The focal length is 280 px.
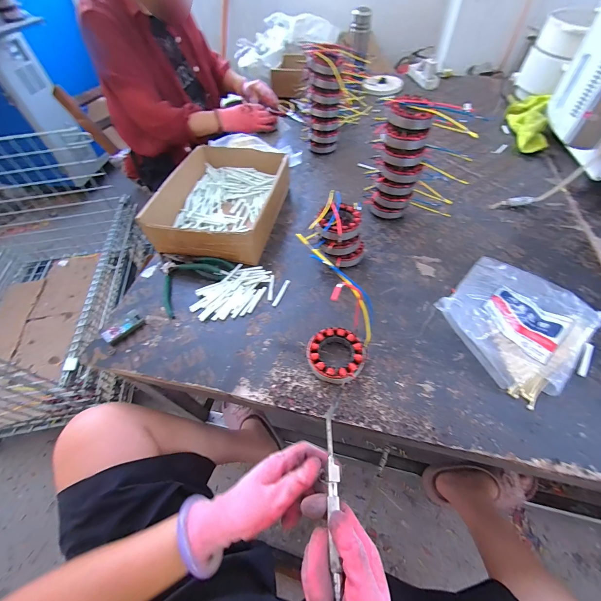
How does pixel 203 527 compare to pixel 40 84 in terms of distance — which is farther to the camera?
pixel 40 84

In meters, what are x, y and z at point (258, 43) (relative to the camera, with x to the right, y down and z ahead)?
(-0.195, -1.191, 1.278)

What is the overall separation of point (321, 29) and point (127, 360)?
1.52 metres

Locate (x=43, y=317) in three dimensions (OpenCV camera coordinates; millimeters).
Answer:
(-984, 66, 1054)

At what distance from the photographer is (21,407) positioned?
2.528 feet

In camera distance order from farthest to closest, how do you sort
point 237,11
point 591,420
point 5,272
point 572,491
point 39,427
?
point 237,11 → point 5,272 → point 39,427 → point 572,491 → point 591,420

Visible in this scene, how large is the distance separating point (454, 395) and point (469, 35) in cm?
146.5

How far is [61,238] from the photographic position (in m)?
1.20

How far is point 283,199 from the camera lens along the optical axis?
69.4cm

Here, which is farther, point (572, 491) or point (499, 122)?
point (499, 122)

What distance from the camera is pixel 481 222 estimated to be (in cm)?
63.3

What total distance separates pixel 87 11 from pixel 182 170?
0.44 metres

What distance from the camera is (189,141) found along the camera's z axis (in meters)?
0.83

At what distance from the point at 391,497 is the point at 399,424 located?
1.866 feet

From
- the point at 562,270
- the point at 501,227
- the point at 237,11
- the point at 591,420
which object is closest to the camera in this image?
the point at 591,420

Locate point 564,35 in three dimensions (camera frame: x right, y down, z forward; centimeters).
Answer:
(77.4, -77.8, 80.9)

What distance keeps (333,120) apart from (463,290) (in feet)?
2.04

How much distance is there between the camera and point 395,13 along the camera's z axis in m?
1.52

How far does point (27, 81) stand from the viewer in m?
1.27

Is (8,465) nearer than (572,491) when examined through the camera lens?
No

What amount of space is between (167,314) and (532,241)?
0.76 metres

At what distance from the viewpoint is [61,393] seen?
2.250ft

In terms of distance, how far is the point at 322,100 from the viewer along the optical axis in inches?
28.92
